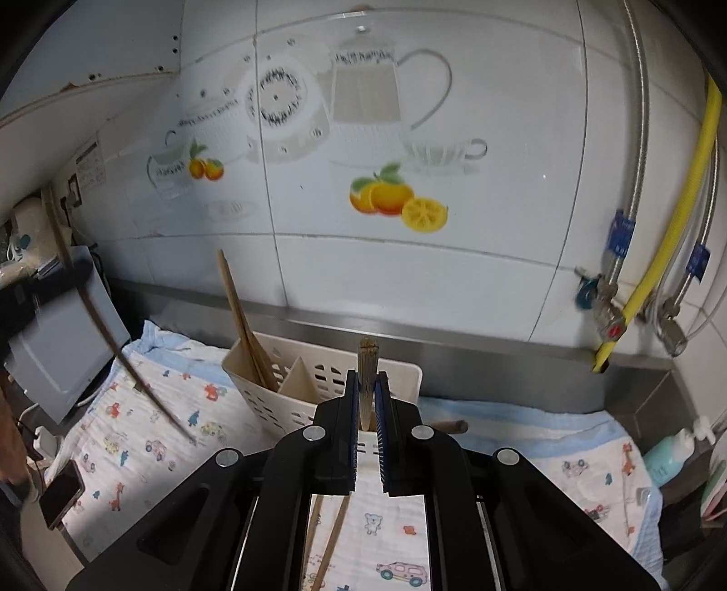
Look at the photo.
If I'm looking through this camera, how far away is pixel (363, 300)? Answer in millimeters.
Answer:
346 mm.
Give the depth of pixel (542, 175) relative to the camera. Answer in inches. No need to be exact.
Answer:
8 in.
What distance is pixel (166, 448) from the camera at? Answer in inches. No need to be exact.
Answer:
12 in.
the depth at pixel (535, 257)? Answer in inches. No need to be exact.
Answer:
10 in.
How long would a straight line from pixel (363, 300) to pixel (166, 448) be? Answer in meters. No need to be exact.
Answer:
0.37 m.
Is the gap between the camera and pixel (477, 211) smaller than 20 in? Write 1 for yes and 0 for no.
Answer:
1
